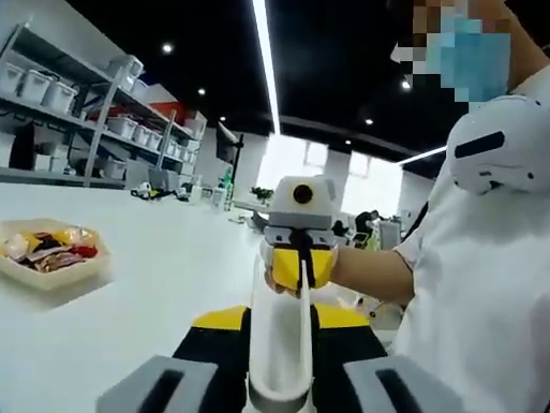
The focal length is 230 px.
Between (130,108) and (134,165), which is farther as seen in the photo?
(130,108)

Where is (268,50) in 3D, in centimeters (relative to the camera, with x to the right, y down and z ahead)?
(-8.6, -185.6, 224.5)

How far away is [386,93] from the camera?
2985 mm

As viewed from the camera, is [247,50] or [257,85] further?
[257,85]

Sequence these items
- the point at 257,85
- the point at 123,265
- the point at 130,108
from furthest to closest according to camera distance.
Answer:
the point at 257,85
the point at 130,108
the point at 123,265

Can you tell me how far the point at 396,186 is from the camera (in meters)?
5.324

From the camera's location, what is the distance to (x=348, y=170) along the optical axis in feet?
17.844

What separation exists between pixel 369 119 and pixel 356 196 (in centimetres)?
205.4

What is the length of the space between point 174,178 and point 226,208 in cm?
206.4

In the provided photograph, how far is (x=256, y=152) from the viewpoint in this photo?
18.106 ft

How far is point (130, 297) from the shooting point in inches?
8.25

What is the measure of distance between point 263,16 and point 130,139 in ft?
7.016

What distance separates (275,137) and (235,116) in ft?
3.731

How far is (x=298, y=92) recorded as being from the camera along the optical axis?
11.985ft

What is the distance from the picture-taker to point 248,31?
226.9cm

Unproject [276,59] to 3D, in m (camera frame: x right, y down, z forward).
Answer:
(0.005, -2.144, 2.810)

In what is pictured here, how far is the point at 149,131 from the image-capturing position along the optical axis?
9.181ft

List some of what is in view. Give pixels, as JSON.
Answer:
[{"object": "pale tray", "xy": [47, 271]}, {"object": "white shirt", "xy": [510, 304]}]
